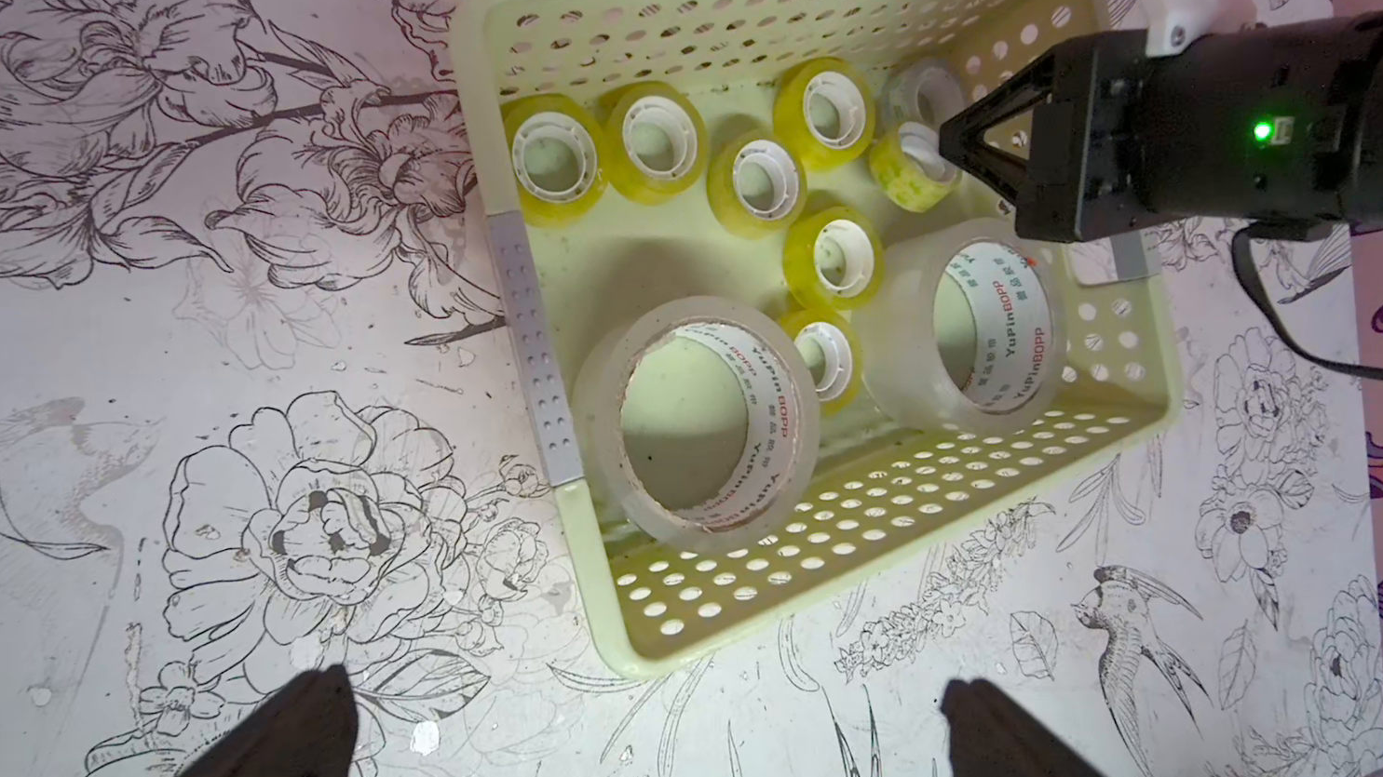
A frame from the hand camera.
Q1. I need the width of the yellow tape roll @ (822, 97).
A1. 5.1 cm

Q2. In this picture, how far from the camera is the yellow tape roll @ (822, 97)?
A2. 31.1 cm

